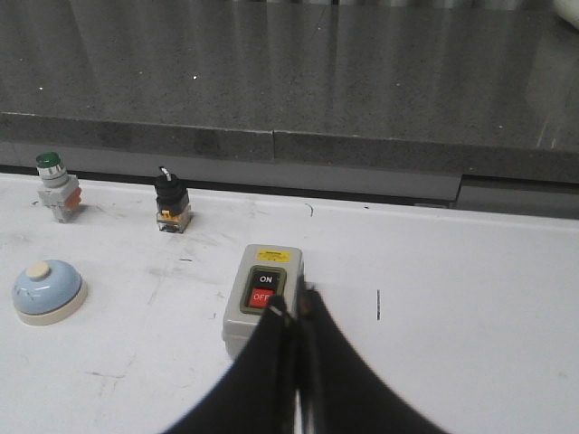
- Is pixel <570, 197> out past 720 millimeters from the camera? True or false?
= False
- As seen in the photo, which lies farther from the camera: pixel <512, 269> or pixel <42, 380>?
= pixel <512, 269>
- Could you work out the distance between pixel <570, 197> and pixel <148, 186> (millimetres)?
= 517
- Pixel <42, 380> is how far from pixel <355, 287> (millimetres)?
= 287
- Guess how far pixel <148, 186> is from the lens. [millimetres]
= 594
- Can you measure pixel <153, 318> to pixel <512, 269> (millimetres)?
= 364
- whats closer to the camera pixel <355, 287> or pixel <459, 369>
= pixel <459, 369>
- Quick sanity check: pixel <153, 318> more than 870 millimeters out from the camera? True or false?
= False
